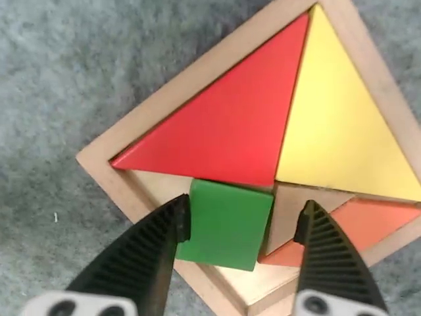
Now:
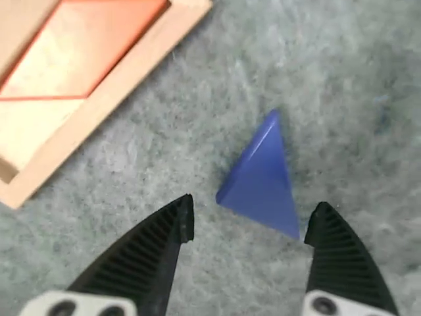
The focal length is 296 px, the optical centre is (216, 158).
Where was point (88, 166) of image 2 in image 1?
hidden
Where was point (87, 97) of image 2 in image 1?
hidden
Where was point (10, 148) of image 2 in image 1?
[250, 286]
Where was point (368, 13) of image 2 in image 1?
out of view
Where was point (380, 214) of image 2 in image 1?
out of view
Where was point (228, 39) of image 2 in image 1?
out of view
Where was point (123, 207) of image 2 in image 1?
out of view
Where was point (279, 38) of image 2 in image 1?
out of view
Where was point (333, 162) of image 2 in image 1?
out of view
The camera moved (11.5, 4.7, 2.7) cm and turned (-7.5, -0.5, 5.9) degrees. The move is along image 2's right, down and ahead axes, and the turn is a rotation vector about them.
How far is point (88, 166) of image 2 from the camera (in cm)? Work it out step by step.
Match in image 1: hidden, so can't triangulate
Estimated depth ≈ 13.7 cm
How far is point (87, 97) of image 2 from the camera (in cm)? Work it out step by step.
Match in image 1: hidden, so can't triangulate
Estimated depth ≈ 11.8 cm
